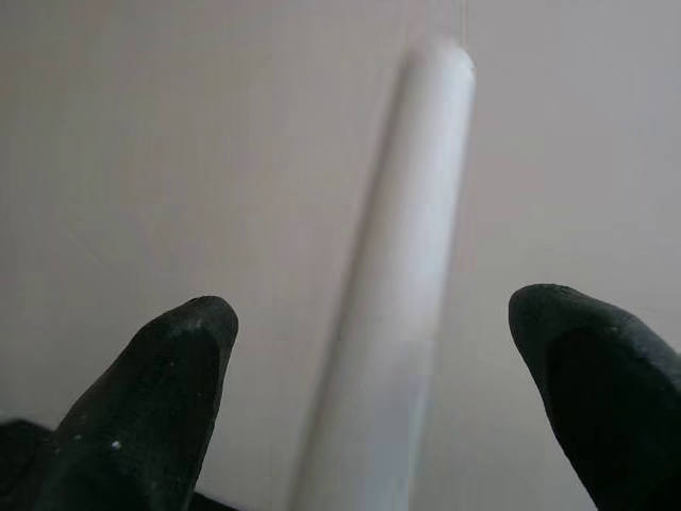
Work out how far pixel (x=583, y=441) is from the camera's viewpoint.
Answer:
About 72 mm from the camera.
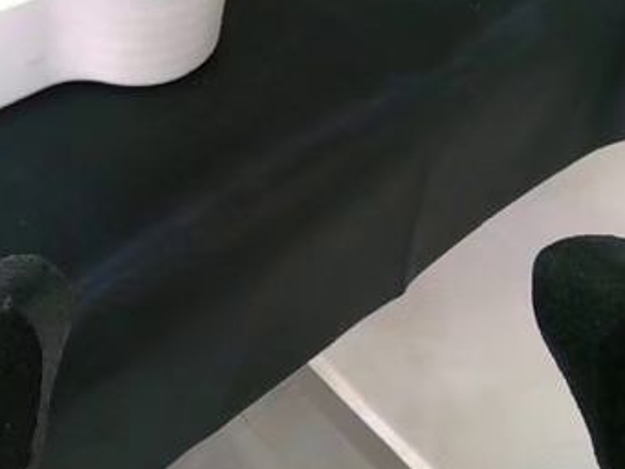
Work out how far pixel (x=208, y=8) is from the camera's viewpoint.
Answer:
About 227 mm from the camera.
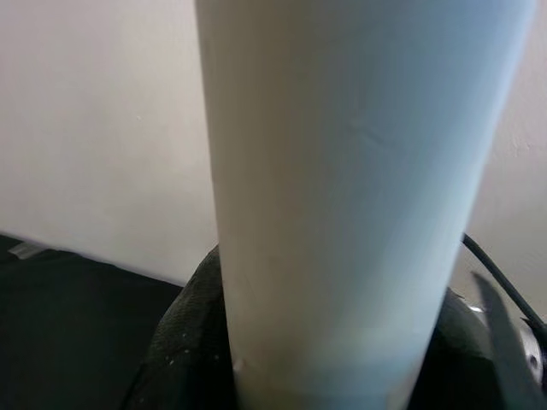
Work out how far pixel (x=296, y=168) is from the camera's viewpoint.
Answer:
About 54 mm from the camera.
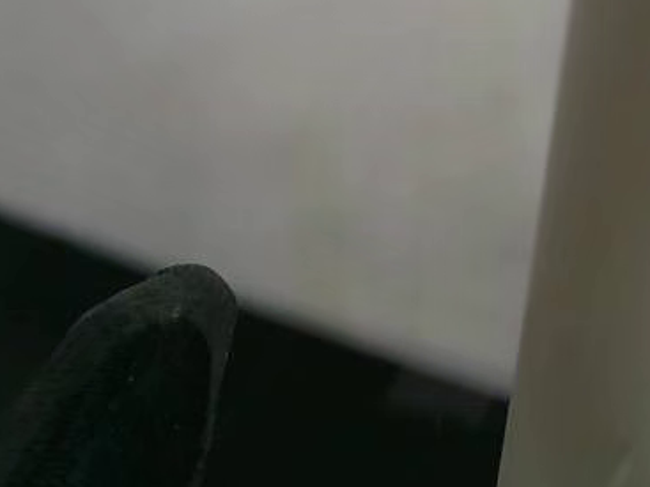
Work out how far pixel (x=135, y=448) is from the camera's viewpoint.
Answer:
About 73 mm from the camera.
